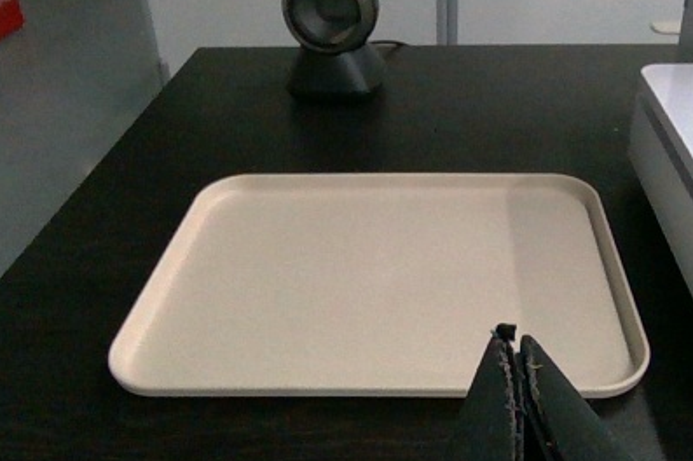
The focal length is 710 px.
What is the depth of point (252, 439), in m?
0.361
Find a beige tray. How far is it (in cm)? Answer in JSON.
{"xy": [329, 282], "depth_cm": 46.3}
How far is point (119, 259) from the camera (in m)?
0.489
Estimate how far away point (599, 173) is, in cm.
57.6
